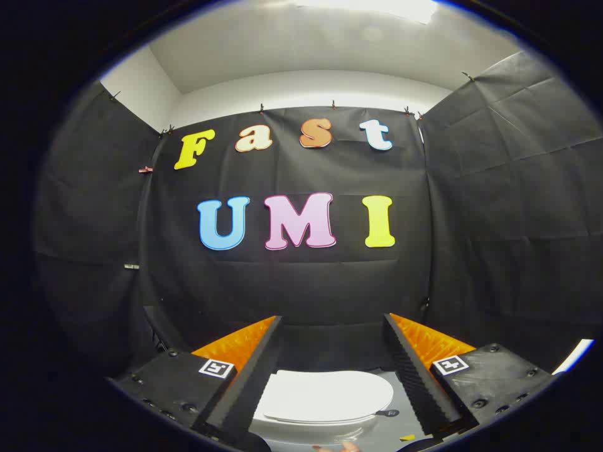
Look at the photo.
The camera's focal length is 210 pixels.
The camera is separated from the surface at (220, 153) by 1193mm.
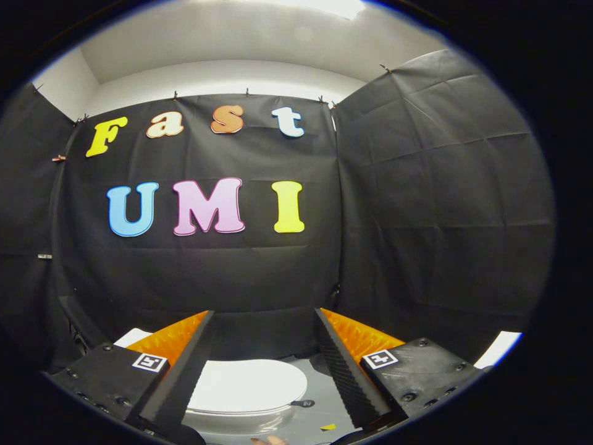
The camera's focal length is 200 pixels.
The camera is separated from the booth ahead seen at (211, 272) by 854mm.
